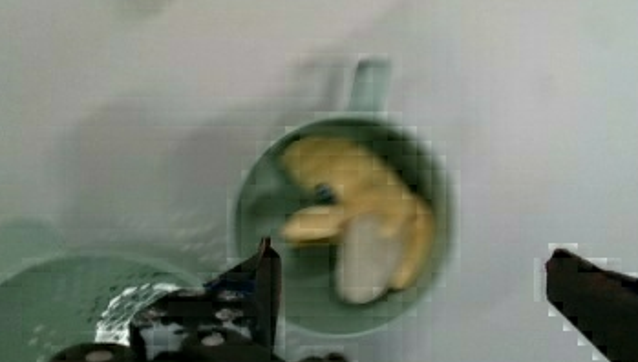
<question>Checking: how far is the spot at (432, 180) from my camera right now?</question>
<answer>Approximately 13.5 in.</answer>
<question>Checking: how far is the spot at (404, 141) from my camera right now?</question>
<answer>Approximately 13.6 in.</answer>
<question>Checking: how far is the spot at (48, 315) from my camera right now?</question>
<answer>Approximately 13.8 in.</answer>
